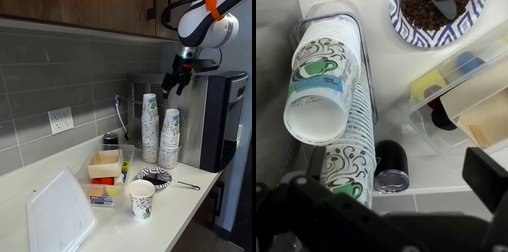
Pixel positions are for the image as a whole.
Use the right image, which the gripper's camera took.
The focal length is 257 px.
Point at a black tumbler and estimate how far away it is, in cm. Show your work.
Location: (391, 161)
Edges: (391, 140), (391, 193)
Size in the image = 193 - 140 = 53 px
True size ≈ 12.7 cm
Distance from the camera = focal length · true size / size in the image = 257 · 12.7 / 53 = 61.6 cm
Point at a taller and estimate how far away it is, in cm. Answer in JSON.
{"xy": [348, 166], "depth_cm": 30.3}
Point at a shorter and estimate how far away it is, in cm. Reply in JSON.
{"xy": [325, 81], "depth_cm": 24.0}
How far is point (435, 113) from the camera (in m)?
0.54
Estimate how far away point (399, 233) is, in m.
0.07
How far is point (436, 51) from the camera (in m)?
0.49
